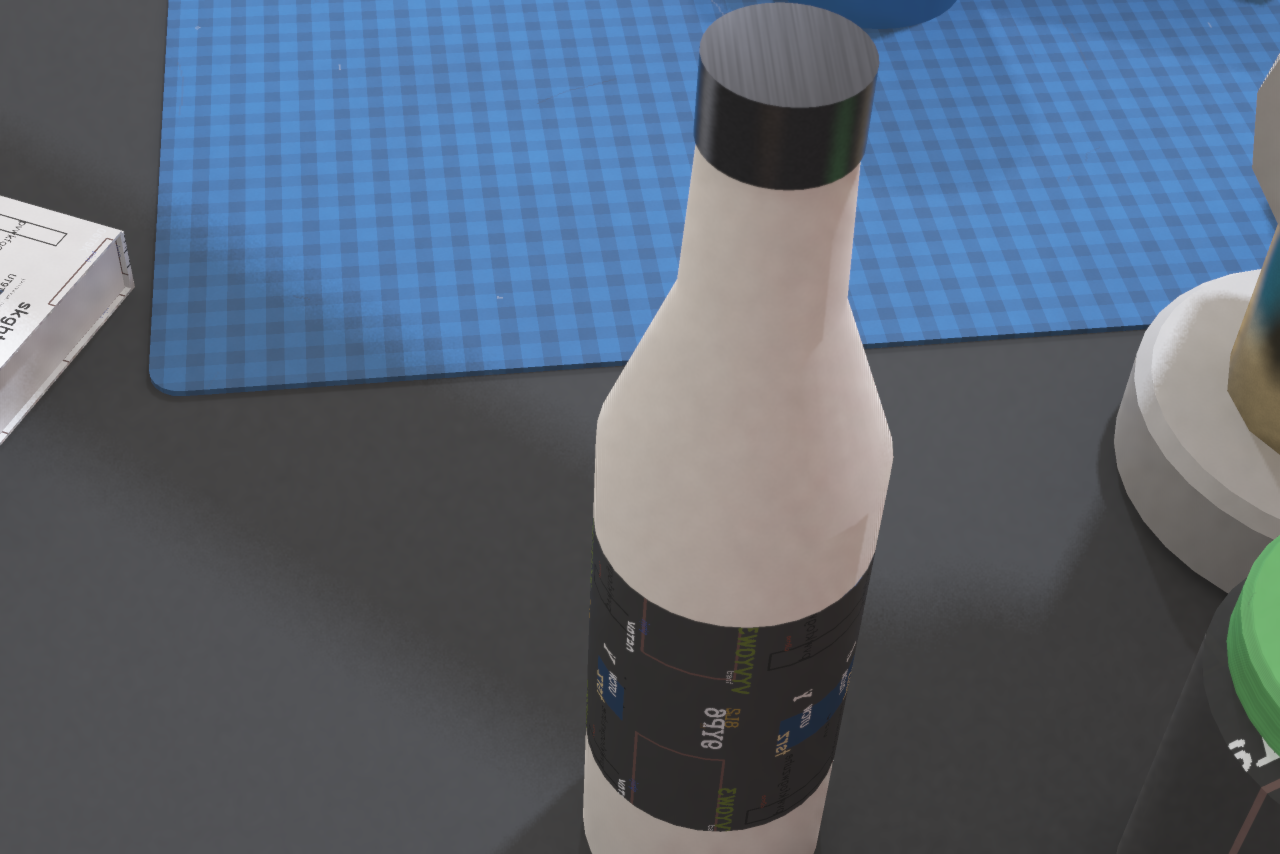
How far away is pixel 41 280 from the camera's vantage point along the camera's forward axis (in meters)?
0.575

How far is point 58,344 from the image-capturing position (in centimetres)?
57.9

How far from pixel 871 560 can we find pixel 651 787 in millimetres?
78

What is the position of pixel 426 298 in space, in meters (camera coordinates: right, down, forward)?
(-0.068, -0.041, 0.609)

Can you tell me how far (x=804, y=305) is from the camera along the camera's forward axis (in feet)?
1.107

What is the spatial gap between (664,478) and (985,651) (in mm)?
192

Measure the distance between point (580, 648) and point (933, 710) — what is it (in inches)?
3.79

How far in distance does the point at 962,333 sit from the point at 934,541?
88mm

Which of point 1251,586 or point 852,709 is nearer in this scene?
point 1251,586

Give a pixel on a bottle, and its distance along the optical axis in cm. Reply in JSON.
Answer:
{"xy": [741, 468], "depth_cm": 35.4}

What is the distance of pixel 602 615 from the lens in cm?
40.4

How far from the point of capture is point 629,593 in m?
0.386

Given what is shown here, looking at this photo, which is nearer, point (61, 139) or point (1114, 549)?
point (1114, 549)

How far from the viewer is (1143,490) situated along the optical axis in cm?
54.9

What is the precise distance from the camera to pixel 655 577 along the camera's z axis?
0.376 m

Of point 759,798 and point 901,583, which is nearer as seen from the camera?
point 759,798

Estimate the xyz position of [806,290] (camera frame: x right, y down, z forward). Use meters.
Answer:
(0.029, -0.024, 0.335)

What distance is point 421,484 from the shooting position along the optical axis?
21.89 inches
